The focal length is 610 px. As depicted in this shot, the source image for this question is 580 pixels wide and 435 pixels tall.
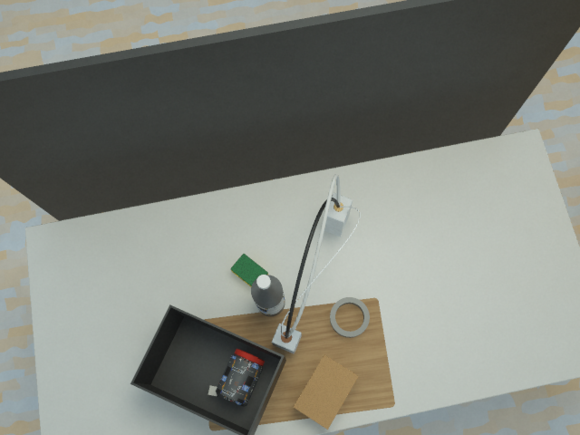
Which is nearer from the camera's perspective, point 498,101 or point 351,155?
point 498,101

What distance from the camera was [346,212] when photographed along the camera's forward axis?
1544mm

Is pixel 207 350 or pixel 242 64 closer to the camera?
pixel 242 64

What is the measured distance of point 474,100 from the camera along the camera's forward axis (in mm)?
1751

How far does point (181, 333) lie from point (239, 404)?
254mm

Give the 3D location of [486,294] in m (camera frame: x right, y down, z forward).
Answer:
(0.528, 0.206, 1.621)

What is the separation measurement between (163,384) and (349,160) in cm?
92.4

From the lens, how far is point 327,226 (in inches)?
64.02

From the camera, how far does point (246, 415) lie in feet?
5.066

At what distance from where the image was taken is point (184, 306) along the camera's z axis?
1.632m

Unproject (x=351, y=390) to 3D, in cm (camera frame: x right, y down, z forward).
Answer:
(15.7, 44.4, 155.8)

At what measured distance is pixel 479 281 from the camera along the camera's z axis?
5.353 feet

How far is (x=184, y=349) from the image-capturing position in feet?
5.235

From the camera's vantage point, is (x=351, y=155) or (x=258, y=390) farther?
(x=351, y=155)

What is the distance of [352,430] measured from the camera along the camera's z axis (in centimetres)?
212.9

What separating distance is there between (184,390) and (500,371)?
81.8cm

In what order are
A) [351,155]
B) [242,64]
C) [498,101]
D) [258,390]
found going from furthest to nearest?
[351,155] > [498,101] > [258,390] > [242,64]

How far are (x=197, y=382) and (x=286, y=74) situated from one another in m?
0.807

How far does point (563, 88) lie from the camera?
249.4 cm

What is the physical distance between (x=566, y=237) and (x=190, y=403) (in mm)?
1104

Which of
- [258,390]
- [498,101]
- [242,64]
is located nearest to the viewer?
[242,64]

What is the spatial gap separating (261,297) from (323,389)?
0.952 ft

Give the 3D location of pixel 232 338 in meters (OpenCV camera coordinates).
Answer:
(-0.151, 0.318, 1.601)
